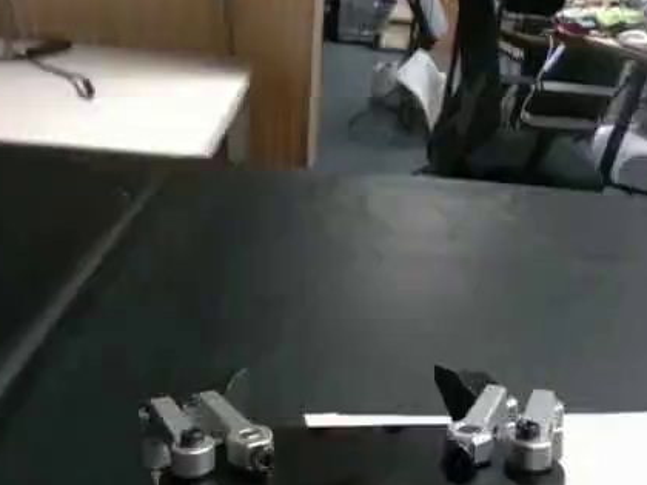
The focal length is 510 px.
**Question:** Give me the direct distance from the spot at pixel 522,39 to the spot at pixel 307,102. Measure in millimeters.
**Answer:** about 1573 millimeters

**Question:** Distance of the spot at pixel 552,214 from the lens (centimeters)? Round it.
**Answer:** about 54 centimeters

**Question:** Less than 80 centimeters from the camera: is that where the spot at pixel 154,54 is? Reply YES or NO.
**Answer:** NO

